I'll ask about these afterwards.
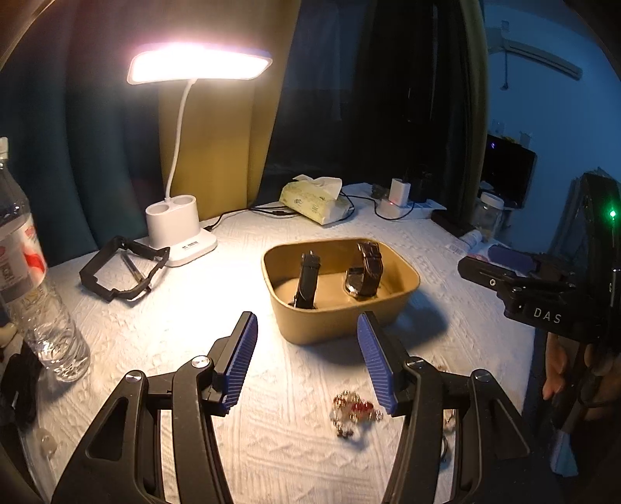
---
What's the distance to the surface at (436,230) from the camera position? 499 millimeters
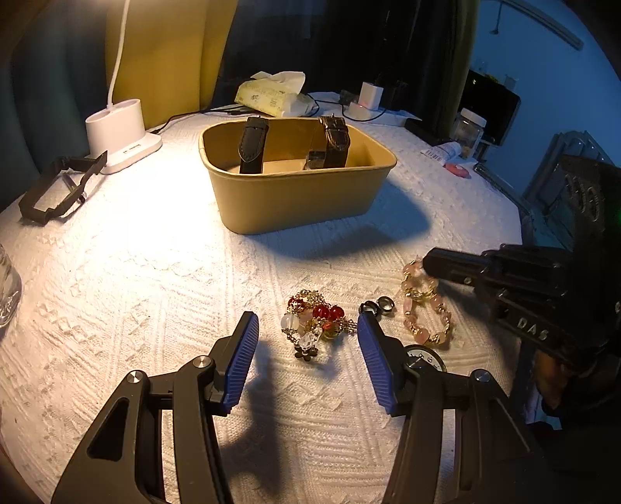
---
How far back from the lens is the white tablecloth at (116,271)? 132 millimeters
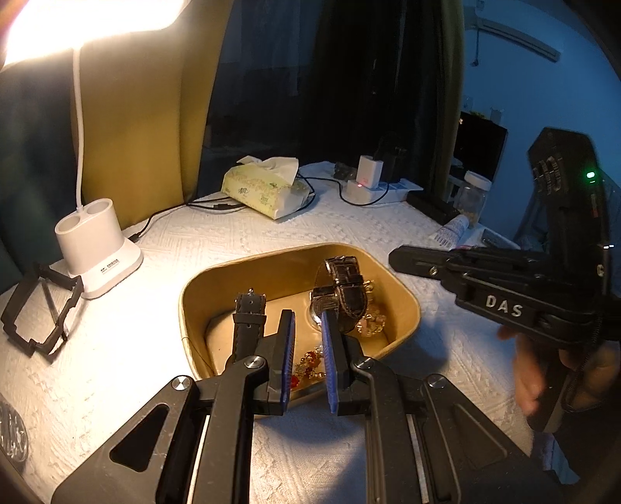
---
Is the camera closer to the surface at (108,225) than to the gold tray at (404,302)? Nope
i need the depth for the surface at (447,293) 261 millimeters
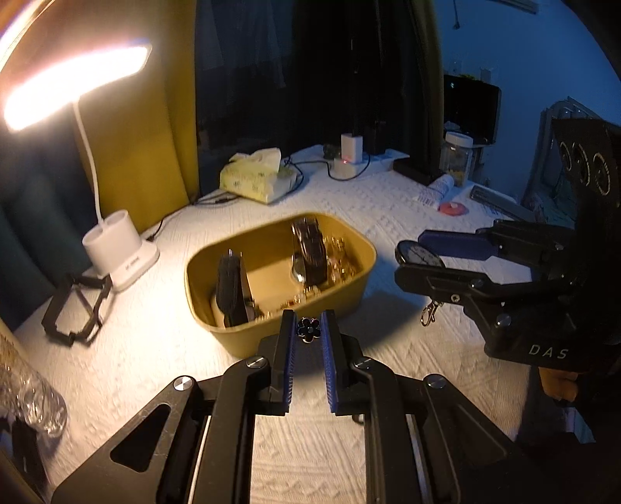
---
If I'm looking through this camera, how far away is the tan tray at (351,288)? 188 millimeters
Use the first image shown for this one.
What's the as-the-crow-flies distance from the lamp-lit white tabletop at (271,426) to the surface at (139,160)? 423 millimeters
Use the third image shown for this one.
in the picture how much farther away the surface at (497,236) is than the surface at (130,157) 163 millimeters
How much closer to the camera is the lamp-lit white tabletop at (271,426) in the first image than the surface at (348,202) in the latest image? 243 millimeters
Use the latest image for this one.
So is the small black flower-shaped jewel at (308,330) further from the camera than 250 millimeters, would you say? Nope
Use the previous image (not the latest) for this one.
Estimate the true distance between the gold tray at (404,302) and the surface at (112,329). 265 millimeters
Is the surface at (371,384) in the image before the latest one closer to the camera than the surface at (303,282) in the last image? Yep
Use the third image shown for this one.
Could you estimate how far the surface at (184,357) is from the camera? 162 millimeters
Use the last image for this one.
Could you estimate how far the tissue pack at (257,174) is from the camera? 374 millimeters
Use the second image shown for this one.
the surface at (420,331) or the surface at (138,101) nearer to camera The surface at (420,331)
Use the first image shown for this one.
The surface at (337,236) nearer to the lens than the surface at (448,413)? Nope
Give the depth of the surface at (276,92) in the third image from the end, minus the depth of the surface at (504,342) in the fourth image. 261 millimeters
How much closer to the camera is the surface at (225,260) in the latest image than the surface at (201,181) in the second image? 45 millimeters
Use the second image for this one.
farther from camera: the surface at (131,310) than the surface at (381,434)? Yep
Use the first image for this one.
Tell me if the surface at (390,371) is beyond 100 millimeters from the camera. Nope
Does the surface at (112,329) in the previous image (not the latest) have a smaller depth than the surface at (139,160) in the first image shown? Yep
